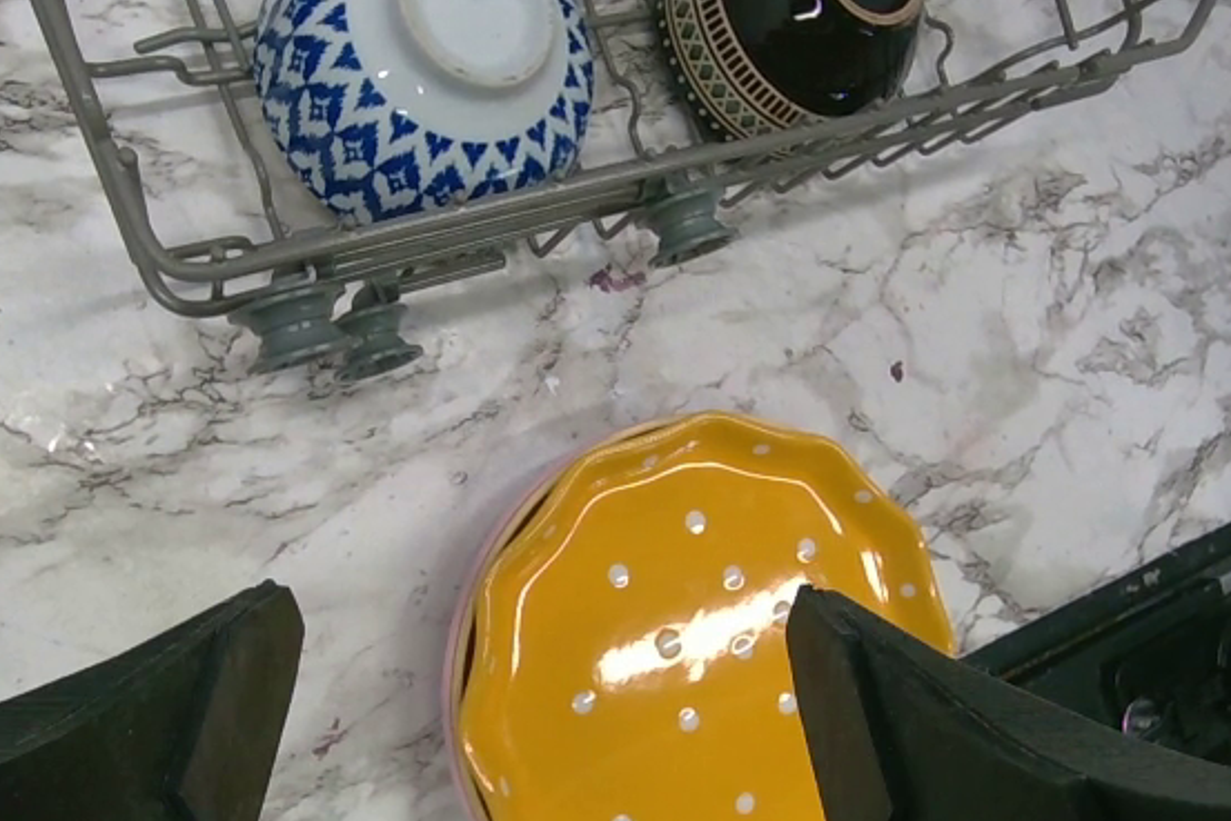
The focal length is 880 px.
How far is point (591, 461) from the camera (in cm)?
29.7
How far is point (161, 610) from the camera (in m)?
0.282
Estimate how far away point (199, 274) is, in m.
0.196
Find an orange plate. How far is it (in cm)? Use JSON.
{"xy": [631, 733], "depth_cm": 31.4}
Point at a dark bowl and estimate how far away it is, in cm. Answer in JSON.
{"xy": [775, 38], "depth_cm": 31.4}
